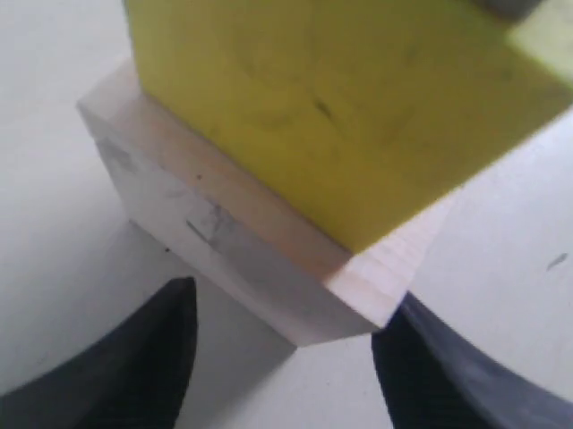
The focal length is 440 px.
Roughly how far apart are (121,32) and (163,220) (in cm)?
11.1

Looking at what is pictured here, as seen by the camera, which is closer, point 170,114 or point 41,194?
point 170,114

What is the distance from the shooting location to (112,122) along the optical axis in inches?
3.22

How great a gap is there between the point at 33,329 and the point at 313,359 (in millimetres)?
94

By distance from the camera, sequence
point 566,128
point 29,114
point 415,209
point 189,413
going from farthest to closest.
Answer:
point 566,128 → point 29,114 → point 189,413 → point 415,209

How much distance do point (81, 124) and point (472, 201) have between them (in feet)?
0.55

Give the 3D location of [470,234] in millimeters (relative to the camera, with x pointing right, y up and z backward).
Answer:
(79, -17, -189)

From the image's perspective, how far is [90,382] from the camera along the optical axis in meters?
0.07

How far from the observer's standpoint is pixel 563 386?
0.565ft

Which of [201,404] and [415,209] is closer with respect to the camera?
[415,209]

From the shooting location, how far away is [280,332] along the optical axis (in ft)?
0.51

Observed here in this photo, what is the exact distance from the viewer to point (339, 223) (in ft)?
0.26

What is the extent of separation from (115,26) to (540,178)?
204mm

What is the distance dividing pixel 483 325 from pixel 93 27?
203 mm

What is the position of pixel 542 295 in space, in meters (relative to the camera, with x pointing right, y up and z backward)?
(0.107, -0.042, -0.185)

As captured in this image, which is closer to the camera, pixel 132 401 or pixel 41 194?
pixel 132 401

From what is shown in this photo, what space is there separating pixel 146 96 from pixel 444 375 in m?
0.07

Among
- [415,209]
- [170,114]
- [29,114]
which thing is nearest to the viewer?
[415,209]

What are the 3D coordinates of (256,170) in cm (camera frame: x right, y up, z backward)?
(-0.5, 0.5, -8.3)

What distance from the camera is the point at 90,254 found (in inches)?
6.14

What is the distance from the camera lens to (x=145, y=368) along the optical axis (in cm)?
8.1

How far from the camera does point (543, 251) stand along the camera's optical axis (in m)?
0.19

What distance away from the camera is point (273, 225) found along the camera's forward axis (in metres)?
0.08
